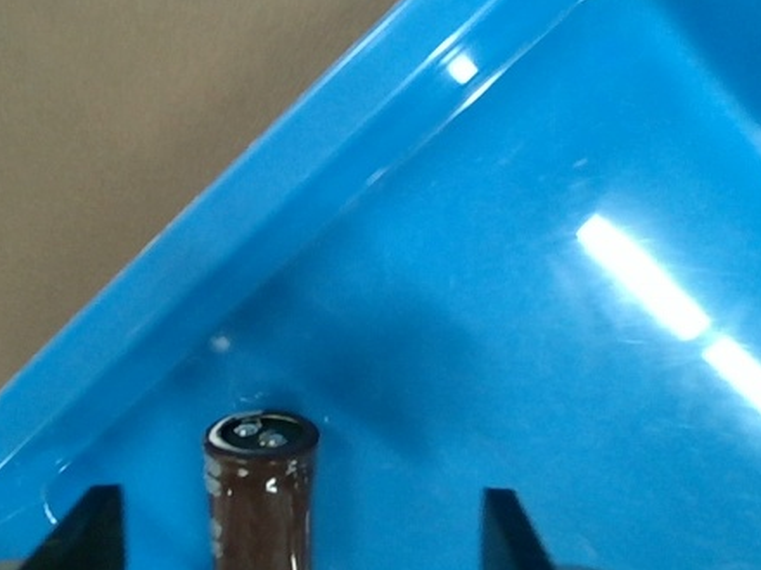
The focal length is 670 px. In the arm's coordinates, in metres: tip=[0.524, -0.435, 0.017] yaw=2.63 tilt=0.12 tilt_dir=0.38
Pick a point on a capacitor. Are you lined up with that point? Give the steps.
Capacitor: at (263, 538)
Spot straight below the gripper: (302, 530)
Error right in the image ≈ -0.009 m
Error up in the image ≈ 0.000 m
Image right, in the arm's axes = (cos(yaw), sin(yaw)) = (cos(2.63), sin(2.63)) = (-0.872, 0.490)
Image up, in the arm's axes = (-sin(yaw), cos(yaw)) = (-0.490, -0.872)
Move = error right · image right + error up · image up = -0.009 · (-0.872, 0.490) + 0.000 · (-0.490, -0.872) = (0.008, -0.004) m
Goal = tip + move = (0.524, -0.435) + (0.008, -0.004) = (0.532, -0.439) m
Length of the move = √(0.008² + (-0.004)²) = 0.009 m
Lined up (within 0.02 m)? 0.009 < 0.02, so yes
